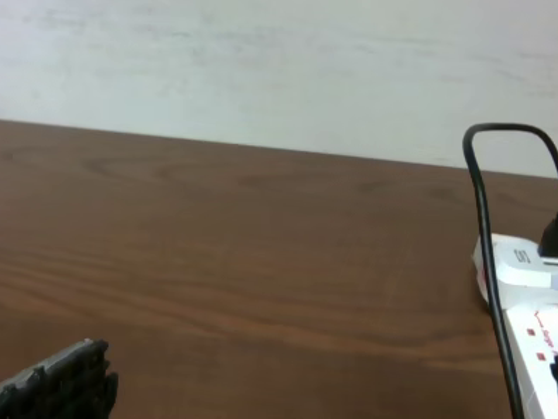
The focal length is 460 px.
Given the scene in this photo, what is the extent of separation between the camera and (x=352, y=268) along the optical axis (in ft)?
1.283

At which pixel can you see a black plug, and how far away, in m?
[555,239], 0.312 m

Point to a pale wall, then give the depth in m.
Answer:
(299, 48), 0.560 m

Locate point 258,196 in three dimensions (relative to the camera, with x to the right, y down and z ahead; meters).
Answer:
(-0.021, -0.014, 0.506)

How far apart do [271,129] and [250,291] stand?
0.304 m

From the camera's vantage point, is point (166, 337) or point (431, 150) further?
point (431, 150)

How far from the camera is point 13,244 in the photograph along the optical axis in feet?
1.391

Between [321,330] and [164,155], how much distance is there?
359 millimetres

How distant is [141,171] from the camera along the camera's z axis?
0.556 metres

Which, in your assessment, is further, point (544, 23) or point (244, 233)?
point (544, 23)

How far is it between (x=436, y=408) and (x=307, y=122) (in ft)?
1.354

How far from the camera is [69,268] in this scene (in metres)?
0.394

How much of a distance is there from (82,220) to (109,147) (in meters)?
0.186

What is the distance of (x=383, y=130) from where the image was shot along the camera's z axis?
0.587m

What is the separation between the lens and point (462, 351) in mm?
307

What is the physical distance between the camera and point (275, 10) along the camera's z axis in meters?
0.544

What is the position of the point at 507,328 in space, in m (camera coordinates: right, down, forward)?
(0.161, 0.083, 0.306)

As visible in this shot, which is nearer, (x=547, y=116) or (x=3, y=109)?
(x=547, y=116)

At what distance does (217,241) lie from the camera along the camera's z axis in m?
0.427
